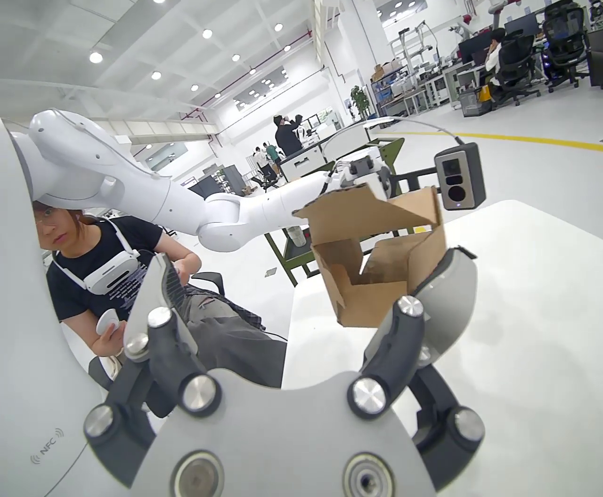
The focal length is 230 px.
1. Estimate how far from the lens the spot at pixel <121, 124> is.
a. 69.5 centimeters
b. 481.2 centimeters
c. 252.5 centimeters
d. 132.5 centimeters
b
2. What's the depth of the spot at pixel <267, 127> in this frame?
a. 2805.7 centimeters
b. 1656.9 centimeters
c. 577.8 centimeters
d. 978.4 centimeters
c
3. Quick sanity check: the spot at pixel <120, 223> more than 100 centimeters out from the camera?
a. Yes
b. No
b
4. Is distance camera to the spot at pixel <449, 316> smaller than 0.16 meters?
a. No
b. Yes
b
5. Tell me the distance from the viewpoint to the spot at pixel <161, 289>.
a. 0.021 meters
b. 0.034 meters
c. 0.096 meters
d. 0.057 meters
c
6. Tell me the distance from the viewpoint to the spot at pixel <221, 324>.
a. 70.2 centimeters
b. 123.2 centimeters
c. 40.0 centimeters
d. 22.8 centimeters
a
